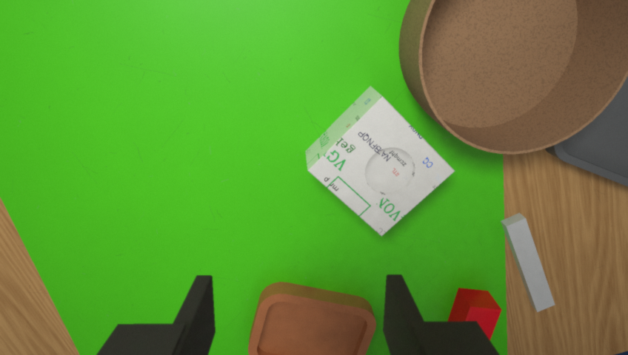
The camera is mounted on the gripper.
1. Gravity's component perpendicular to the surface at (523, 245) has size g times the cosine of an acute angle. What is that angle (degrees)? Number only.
0
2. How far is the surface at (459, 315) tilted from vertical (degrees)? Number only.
0
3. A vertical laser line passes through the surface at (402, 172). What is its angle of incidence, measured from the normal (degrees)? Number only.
0
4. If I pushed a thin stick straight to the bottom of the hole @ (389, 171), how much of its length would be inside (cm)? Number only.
0.4
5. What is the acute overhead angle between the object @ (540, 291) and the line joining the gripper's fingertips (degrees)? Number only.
63
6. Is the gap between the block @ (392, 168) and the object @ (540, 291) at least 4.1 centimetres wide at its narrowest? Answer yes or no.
yes
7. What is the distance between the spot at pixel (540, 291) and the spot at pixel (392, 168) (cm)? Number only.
17.2
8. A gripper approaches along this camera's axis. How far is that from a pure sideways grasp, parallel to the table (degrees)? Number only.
69
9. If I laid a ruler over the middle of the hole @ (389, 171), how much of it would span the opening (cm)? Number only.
3.0
